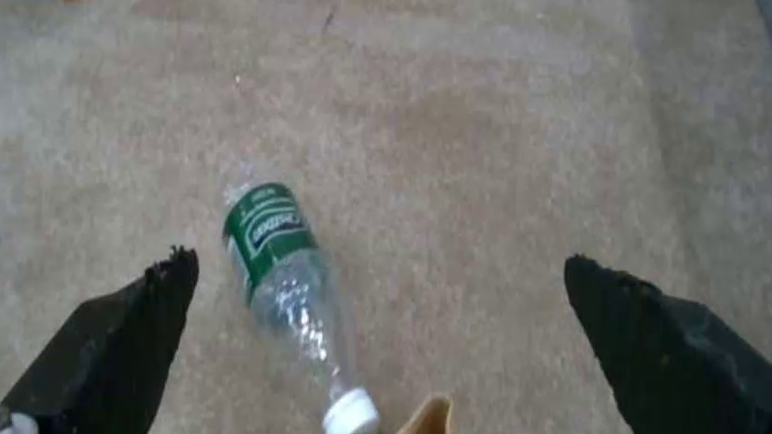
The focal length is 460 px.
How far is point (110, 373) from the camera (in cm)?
8.0
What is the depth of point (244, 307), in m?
0.345
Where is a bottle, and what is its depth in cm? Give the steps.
Location: (291, 293)
Endpoints: (265, 334), (342, 301)
Size in the image = sqrt((342 - 265)^2 + (334 - 301)^2) = 84 px
Actual size: about 5.2 cm
Distance from the camera = focal length * actual size / size in the image = 460 * 5.2 / 84 = 28.5 cm
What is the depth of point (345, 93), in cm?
45.7
